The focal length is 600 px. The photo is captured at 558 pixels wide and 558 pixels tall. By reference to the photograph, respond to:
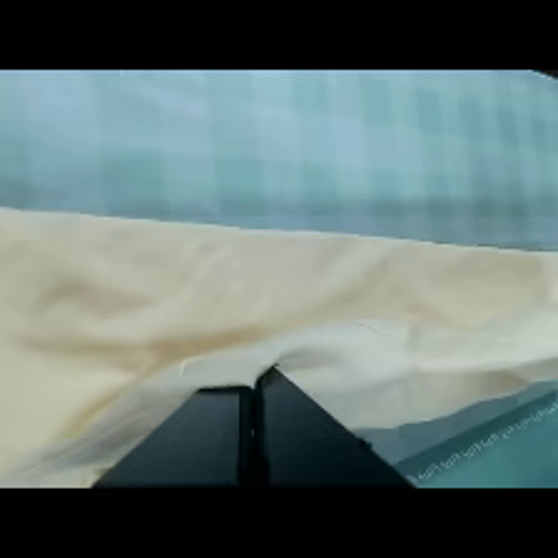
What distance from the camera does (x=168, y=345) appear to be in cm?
34.5

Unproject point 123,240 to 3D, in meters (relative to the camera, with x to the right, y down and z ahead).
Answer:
(-0.076, -0.027, 0.332)

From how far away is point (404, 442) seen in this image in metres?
0.47

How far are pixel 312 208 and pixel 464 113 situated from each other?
0.25 m

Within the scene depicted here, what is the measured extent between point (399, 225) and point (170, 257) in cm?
22.8

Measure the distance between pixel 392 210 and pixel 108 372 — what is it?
28.1 cm

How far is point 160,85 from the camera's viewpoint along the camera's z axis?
14.17 inches

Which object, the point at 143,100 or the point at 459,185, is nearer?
the point at 143,100

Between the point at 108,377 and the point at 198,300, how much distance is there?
0.07m

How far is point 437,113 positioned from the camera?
1.825 ft

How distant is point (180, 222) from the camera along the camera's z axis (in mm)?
358

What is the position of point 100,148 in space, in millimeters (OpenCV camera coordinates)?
(-88, -77, 329)

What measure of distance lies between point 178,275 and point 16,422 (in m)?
0.12

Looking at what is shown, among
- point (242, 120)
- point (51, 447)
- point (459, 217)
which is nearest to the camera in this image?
point (51, 447)

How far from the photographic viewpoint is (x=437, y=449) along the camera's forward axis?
50.4 cm

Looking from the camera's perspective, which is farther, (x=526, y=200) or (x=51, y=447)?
(x=526, y=200)

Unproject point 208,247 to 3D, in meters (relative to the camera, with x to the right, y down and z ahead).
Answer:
(-0.032, -0.025, 0.368)

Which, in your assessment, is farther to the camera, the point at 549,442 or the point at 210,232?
the point at 549,442

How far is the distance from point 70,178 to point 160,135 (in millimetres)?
66

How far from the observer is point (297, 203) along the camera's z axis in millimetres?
424

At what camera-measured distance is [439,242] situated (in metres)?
0.54

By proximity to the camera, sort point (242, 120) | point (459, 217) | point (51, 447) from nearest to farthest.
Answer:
point (51, 447), point (242, 120), point (459, 217)

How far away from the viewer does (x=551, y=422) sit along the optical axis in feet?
2.11
